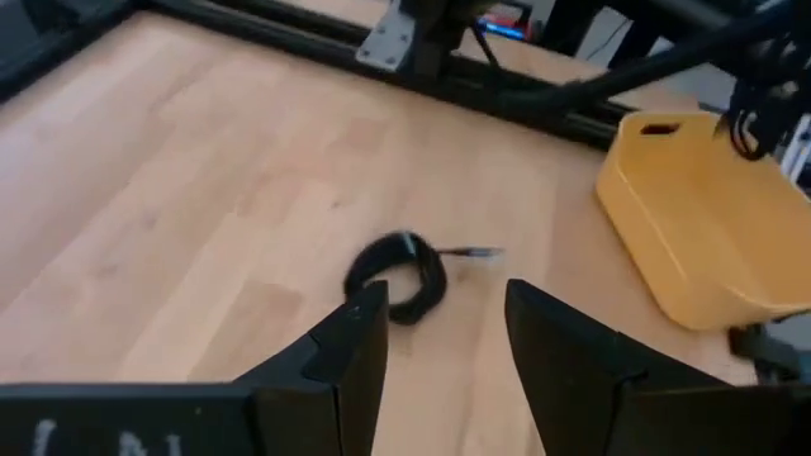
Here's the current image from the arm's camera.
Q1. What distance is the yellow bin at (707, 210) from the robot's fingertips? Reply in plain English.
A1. The gap from the gripper tips to the yellow bin is around 0.439 meters.

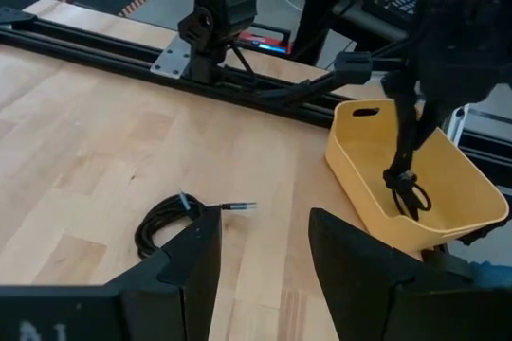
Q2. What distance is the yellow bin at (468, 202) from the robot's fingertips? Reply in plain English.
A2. The gap from the gripper tips to the yellow bin is around 0.379 meters.

